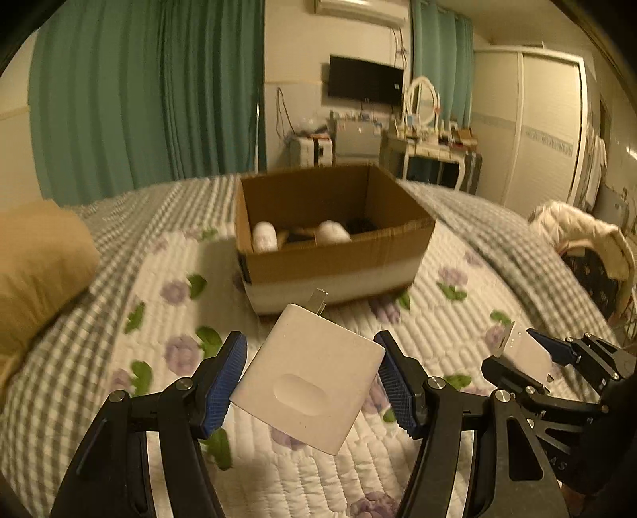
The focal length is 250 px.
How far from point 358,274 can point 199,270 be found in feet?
0.720

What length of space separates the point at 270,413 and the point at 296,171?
0.343 metres

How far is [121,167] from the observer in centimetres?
105.3

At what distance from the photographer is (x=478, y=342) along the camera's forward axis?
24.4cm

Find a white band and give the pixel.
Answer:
(330, 239)

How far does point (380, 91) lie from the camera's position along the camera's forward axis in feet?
5.788

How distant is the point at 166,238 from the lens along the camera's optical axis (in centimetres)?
37.9

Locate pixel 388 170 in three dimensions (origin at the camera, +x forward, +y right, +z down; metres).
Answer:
(2.182, 0.792, -1.007)

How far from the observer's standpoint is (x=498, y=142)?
1.678 m

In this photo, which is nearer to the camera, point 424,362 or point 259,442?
point 259,442

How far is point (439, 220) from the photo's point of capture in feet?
1.454

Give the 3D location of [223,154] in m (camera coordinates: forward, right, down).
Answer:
(1.995, -0.788, -1.101)

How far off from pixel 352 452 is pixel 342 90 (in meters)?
2.397

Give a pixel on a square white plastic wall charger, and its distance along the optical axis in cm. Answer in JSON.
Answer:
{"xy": [308, 380], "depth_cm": 8.6}

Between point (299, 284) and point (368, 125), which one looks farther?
point (368, 125)

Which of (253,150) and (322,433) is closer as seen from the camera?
(322,433)

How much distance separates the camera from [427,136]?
1849 millimetres

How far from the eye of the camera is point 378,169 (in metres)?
0.357

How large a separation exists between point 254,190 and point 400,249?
23.2cm
